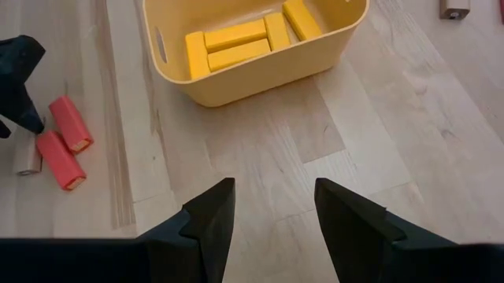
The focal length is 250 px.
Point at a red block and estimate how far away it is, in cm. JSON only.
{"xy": [68, 173], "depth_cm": 27.9}
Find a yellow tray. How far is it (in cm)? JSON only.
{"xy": [176, 16], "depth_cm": 29.7}
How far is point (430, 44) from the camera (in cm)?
28.4
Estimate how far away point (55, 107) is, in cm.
31.1
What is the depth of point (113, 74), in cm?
33.3
